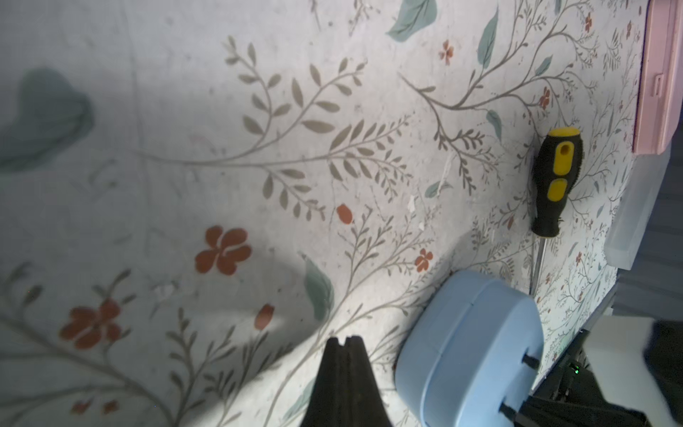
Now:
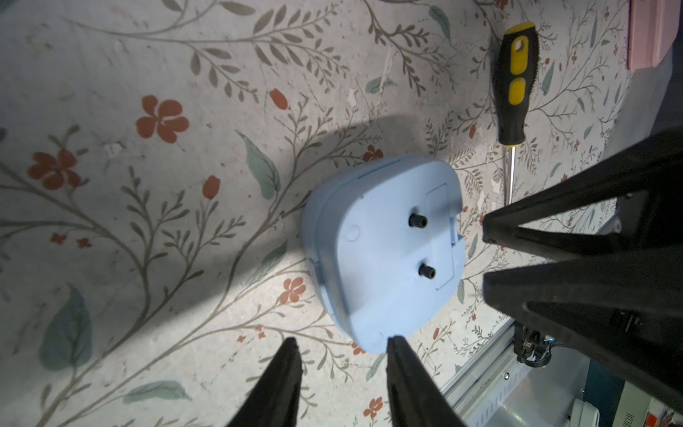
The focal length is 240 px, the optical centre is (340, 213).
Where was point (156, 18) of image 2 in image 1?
[235, 143]
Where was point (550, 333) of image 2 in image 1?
moved
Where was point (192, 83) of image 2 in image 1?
[262, 207]
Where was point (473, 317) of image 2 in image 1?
hidden
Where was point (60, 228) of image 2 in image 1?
[85, 394]
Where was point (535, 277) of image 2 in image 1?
moved
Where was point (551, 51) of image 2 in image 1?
hidden
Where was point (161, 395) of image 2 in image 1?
out of view
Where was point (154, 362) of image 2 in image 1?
out of view
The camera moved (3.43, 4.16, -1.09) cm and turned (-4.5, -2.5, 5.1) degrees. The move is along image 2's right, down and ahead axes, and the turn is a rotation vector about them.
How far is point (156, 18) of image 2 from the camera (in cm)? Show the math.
Match in image 1: (235, 143)
Lens distortion: small, but non-square pixels can throw off triangulation
Depth ≈ 8.5 cm
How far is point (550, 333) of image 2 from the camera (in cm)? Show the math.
Match in image 1: it moved, so can't triangulate
Depth ≈ 9.4 cm
